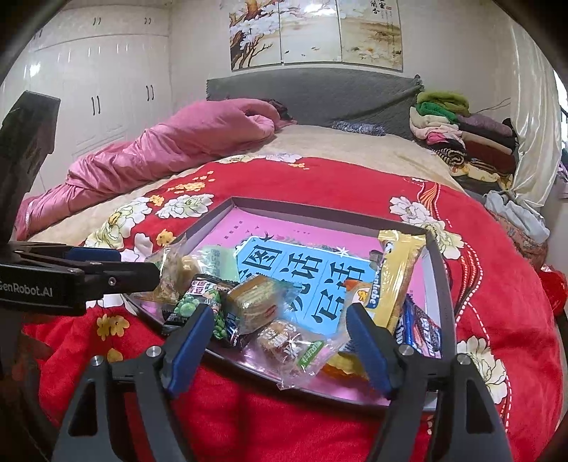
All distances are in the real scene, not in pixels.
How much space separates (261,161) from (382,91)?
5.520 feet

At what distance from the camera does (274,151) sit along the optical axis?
2.516ft

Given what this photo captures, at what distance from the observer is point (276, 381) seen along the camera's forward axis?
115 mm

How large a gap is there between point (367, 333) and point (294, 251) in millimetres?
184

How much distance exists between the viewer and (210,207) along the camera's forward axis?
1.196 feet

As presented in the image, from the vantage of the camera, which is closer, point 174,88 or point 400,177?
point 400,177

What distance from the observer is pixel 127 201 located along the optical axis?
0.512 meters

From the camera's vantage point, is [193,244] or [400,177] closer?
[193,244]

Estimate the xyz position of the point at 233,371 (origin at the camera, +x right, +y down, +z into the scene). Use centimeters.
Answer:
(-3.7, 9.5, 14.6)

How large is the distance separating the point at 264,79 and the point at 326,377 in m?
2.369

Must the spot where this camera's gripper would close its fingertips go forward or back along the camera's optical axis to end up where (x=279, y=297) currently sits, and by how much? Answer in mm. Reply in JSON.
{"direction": "forward", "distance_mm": 30}

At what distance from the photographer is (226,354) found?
0.157 m

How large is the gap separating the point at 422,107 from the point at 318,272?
68.84 inches

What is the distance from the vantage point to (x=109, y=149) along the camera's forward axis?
56.4cm

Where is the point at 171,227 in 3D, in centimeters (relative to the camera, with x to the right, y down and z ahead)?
(-16.5, -3.2, 29.9)

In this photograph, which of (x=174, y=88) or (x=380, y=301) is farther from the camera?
(x=174, y=88)

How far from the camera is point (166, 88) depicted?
77.58 inches

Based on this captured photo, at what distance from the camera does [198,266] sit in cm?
20.7

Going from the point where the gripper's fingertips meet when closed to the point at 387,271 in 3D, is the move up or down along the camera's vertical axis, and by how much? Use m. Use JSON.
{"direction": "up", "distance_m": 0.022}

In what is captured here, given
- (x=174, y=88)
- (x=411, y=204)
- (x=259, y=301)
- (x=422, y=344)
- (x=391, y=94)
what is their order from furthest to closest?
1. (x=174, y=88)
2. (x=391, y=94)
3. (x=411, y=204)
4. (x=259, y=301)
5. (x=422, y=344)

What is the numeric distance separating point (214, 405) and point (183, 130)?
77.5 centimetres

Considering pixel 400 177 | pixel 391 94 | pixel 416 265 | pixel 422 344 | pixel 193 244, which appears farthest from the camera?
pixel 391 94

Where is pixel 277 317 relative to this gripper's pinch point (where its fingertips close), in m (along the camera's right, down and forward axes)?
(-0.004, 0.014, 0.028)

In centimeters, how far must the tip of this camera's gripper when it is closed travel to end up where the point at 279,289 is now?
3.3

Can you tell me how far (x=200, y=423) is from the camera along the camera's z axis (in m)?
0.112

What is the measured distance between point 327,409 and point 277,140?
42.68 inches

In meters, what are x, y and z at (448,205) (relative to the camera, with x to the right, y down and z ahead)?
(0.375, -0.097, 0.377)
